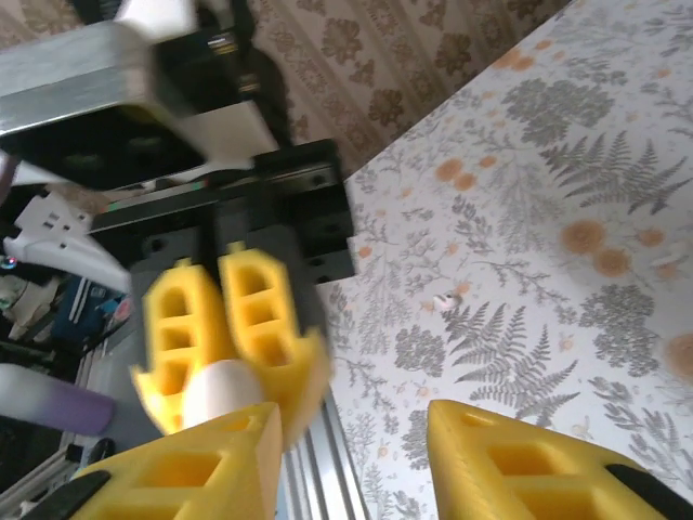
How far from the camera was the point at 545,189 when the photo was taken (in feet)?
1.577

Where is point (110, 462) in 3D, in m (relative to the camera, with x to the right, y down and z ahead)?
(-0.038, 0.032, 0.066)

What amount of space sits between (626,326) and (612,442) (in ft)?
0.319

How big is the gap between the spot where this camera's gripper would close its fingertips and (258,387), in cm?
4.2

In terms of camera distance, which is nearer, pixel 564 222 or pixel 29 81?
pixel 29 81

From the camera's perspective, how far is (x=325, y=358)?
5.44 inches

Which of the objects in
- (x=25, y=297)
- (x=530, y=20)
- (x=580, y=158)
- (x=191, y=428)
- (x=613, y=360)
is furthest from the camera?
(x=25, y=297)

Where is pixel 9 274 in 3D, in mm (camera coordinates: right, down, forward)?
(-983, 43, 1206)

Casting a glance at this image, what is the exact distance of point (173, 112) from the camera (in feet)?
0.354

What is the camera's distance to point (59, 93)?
0.095 meters

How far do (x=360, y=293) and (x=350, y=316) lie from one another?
0.035 metres

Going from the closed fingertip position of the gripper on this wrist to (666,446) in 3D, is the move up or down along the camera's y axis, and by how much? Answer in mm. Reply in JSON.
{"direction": "down", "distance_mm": 99}

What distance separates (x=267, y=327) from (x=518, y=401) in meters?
0.317

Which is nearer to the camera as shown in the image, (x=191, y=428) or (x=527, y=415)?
(x=191, y=428)

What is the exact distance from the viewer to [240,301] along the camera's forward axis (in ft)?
0.450

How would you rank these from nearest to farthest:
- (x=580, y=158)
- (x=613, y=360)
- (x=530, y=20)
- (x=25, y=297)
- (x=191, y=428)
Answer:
(x=191, y=428) → (x=613, y=360) → (x=580, y=158) → (x=530, y=20) → (x=25, y=297)

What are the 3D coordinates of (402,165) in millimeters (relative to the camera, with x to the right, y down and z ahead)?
(82, -146, 656)

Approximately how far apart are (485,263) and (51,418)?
27.89 inches

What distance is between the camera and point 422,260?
1.736ft

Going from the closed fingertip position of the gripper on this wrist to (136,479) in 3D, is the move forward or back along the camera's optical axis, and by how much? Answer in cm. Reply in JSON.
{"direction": "back", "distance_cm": 3.1}

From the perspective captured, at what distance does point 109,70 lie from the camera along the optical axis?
9.5 cm

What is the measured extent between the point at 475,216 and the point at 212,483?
1.627 ft

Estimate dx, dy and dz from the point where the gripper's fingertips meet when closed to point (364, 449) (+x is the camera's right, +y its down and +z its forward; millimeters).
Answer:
(14, 161, 343)

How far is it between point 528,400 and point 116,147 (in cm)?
37.4

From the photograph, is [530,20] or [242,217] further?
[530,20]

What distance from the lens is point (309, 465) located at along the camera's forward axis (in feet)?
1.522

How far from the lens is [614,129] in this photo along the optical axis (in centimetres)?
46.9
